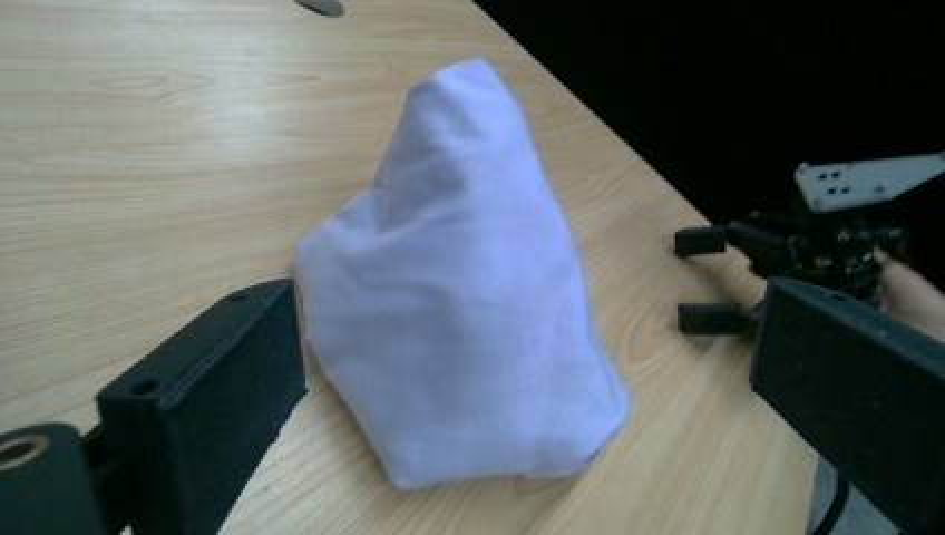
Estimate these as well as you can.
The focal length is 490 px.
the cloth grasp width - 10.5 cm
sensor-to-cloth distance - 16.3 cm
